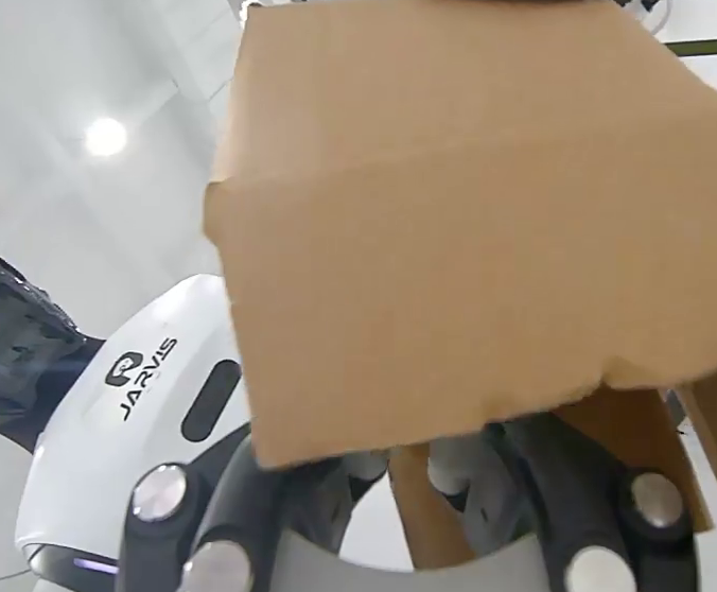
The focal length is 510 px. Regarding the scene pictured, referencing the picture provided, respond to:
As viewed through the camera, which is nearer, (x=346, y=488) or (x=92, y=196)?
(x=346, y=488)

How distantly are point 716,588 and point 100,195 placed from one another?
15.741 feet

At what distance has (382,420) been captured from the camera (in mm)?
63

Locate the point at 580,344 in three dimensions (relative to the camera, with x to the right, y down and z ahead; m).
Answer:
(0.028, 0.006, 0.062)

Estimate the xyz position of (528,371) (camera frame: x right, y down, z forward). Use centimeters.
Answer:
(2.1, 0.9, 6.2)

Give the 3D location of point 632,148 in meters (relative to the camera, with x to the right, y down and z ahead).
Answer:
(0.041, -0.022, 0.069)

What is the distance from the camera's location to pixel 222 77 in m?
4.772

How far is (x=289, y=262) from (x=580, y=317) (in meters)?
0.039

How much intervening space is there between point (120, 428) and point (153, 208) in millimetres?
4695

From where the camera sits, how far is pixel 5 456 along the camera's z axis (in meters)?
3.965

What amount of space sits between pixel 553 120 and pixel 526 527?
6.0 centimetres

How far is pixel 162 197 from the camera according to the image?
187.41 inches

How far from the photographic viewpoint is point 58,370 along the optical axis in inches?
22.27

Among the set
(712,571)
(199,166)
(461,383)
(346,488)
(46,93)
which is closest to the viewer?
(461,383)

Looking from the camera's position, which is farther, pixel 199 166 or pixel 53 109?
pixel 199 166

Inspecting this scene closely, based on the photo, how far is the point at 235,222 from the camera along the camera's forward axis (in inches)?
2.85

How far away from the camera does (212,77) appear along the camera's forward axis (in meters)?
4.748

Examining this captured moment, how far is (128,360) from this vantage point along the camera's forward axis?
451 mm

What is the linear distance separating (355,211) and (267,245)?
1.3 cm

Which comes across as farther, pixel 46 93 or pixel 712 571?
pixel 46 93

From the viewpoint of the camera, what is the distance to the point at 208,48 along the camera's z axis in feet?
15.276

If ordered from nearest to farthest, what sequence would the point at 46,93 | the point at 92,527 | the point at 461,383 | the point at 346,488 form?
the point at 461,383, the point at 346,488, the point at 92,527, the point at 46,93

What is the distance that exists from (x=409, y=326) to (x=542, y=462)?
29mm
